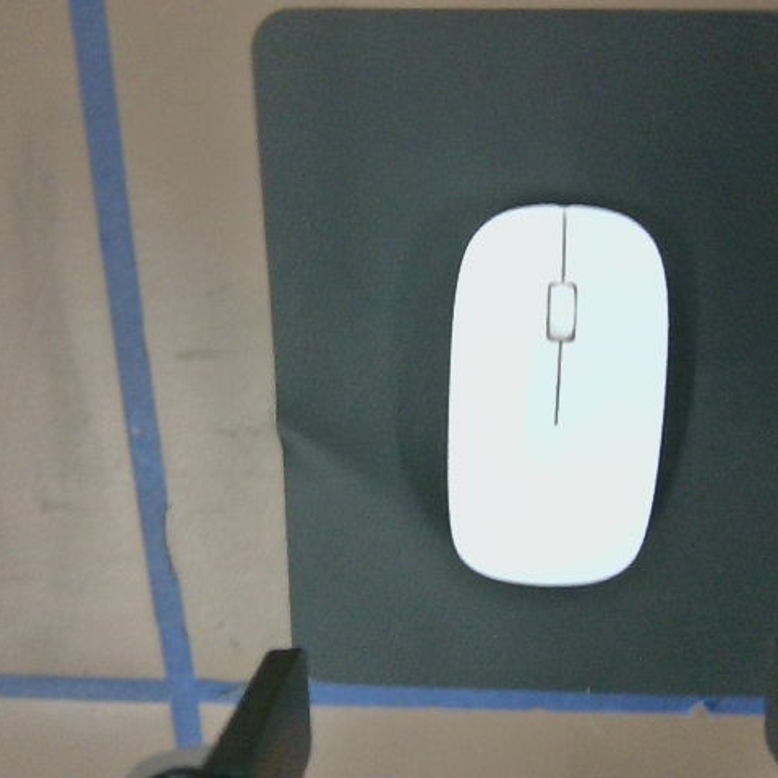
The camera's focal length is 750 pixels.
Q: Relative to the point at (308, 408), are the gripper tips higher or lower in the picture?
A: lower
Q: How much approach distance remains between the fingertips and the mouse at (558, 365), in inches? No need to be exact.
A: 2 in
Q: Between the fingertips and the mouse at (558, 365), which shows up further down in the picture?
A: the fingertips
